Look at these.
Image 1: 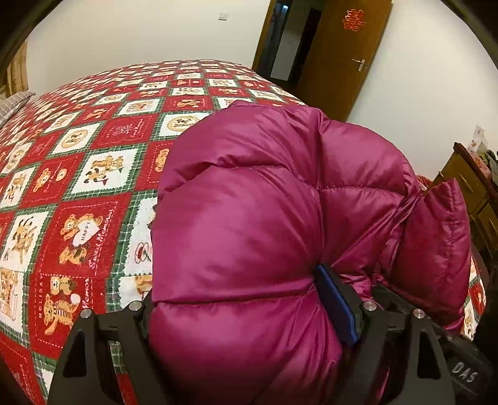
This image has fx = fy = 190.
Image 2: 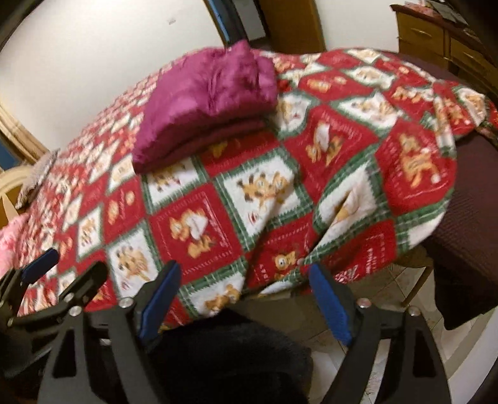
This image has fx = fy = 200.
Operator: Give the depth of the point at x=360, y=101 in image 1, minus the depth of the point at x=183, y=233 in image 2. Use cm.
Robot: 133.3
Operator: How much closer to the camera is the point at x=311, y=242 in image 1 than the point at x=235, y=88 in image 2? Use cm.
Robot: 9.1
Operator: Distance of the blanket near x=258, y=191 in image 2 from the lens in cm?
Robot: 19.1
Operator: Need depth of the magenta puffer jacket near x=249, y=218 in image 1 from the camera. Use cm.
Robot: 7.9
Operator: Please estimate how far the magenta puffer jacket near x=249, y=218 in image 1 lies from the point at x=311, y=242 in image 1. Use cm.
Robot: 3.8
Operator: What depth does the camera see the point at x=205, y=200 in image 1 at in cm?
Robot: 8.1
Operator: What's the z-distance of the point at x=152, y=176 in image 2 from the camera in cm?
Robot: 25.0
